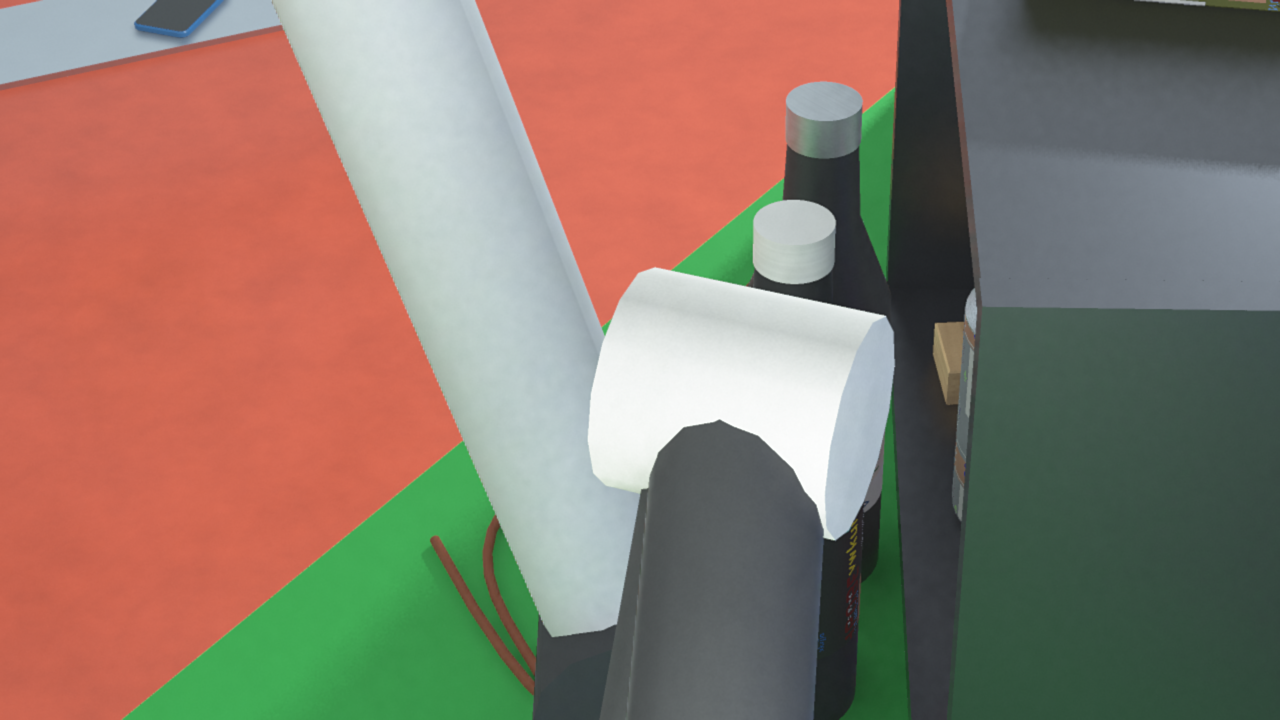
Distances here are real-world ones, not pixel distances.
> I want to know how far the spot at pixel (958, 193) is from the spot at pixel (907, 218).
Approximately 0.1 feet.
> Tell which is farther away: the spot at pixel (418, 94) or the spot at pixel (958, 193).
The spot at pixel (958, 193) is the more distant one.
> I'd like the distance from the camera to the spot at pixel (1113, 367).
I'd estimate 2.5 feet.
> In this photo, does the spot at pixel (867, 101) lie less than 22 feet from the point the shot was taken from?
yes
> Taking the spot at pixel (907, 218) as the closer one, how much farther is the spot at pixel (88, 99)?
It's 5.6 feet farther away.
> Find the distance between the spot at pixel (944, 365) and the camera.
About 4.1 feet.
